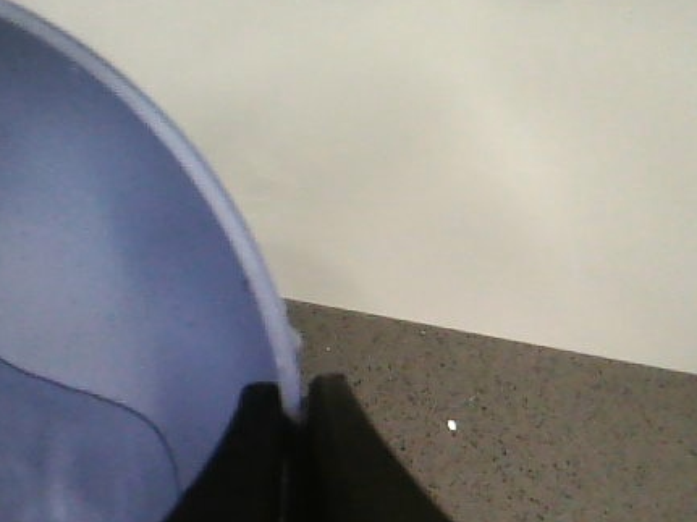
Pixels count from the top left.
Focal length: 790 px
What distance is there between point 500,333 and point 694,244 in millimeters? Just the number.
128
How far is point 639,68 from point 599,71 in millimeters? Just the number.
15
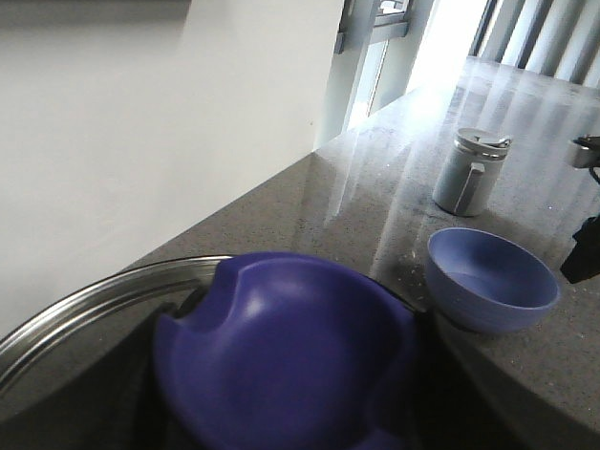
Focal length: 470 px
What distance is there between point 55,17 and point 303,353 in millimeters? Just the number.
321
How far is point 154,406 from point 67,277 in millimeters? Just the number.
399
